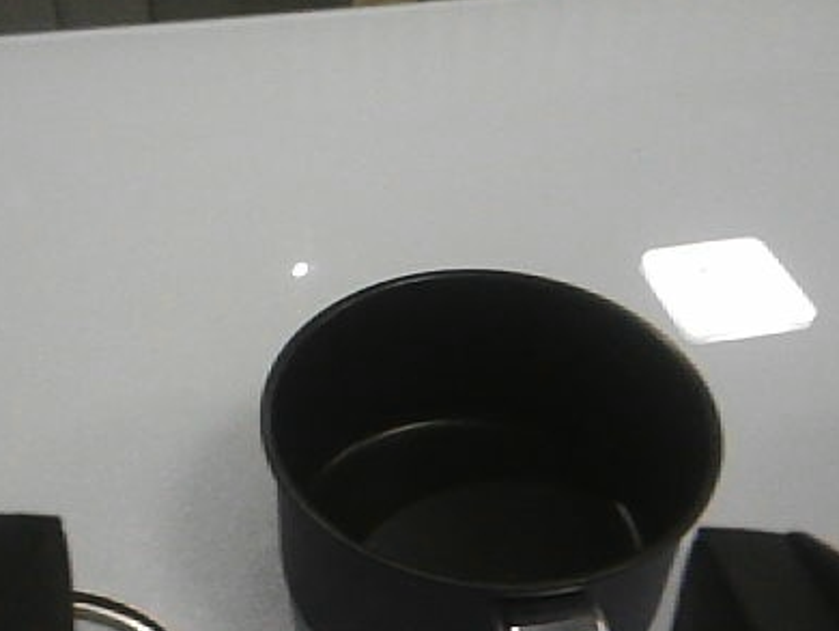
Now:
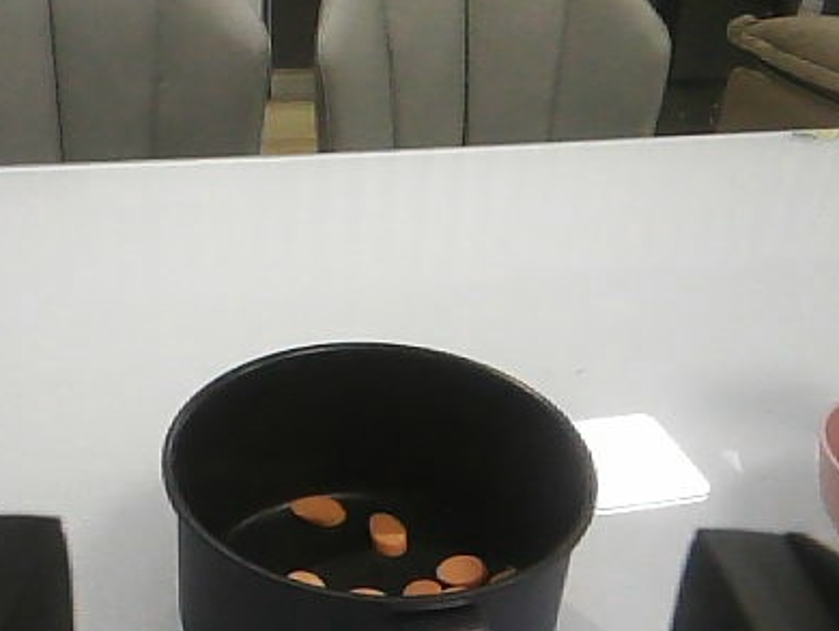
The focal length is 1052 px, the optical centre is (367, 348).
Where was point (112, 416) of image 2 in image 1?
[208, 325]
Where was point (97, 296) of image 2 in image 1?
[189, 183]
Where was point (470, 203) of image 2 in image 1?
[584, 59]
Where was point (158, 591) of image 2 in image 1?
[258, 525]
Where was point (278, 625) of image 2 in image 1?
[380, 601]
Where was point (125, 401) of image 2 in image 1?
[221, 308]
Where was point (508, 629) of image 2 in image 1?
[621, 609]
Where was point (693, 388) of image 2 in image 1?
[828, 287]
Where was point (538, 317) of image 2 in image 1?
[658, 201]
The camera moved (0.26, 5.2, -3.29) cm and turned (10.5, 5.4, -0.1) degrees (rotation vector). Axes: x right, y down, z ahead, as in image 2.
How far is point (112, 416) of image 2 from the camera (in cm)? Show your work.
Match in image 1: (208, 325)
Lens distortion: small
With the camera's turn undone = (208, 325) rotated by (-10.5, -5.4, 0.1) degrees = (102, 520)
Shift in y = 520 - 416 = 104 px
Pixels from centre = 520 - 348 = 172 px
Depth = (focal length * move down - pixels from centre * move ahead) / shift = (1052 * 5.2 - 172 * (-3.29)) / 104 = (5470.4 - (-565.88)) / 104 = 6036.28 / 104 = 58.0 cm
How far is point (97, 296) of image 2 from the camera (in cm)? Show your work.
Match in image 1: (189, 183)
Lens distortion: small
With the camera's turn undone = (189, 183) rotated by (-10.5, -5.4, 0.1) degrees = (88, 375)
Shift in y = 375 - 296 = 79 px
Pixels from centre = 375 - 348 = 27 px
Depth = (focal length * move down - pixels from centre * move ahead) / shift = (1052 * 5.2 - 27 * (-3.29)) / 79 = (5470.4 - (-88.83)) / 79 = 5559.23 / 79 = 70.4 cm
